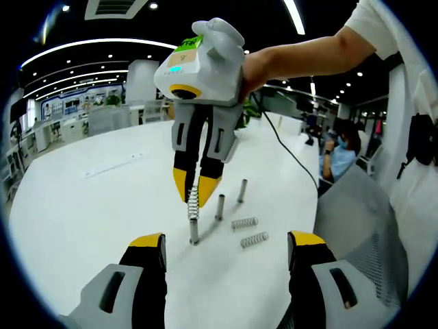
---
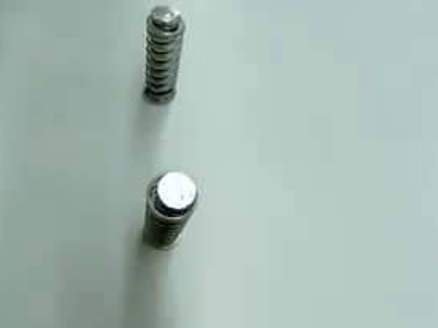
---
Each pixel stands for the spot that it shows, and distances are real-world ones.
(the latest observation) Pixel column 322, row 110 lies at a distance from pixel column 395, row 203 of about 7.2 centimeters.
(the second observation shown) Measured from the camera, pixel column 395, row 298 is 16.7 centimeters away.
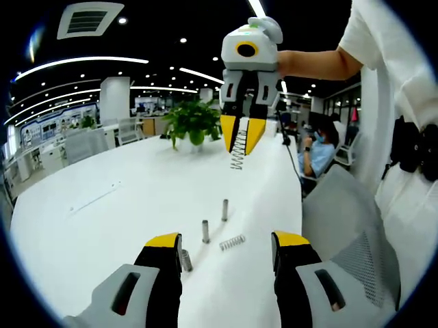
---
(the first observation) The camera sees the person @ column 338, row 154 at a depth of 87.8 centimeters.
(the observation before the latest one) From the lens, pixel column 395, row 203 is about 19.2 centimeters away.
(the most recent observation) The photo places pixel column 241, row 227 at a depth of 31.6 centimeters.
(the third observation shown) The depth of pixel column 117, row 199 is 35.9 centimeters.
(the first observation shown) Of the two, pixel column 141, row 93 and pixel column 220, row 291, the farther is pixel column 141, row 93.
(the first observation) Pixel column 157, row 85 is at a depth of 10.2 centimeters.
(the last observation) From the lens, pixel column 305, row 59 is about 20.6 centimeters away.
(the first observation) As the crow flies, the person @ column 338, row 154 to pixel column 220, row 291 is 119.7 centimeters.
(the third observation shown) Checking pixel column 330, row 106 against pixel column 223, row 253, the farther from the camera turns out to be pixel column 330, row 106.
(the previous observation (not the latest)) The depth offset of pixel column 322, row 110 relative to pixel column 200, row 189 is 4.1 centimeters.
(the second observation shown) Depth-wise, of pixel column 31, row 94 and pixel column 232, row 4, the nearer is pixel column 31, row 94.
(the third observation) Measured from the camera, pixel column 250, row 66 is 17.1 centimeters away.
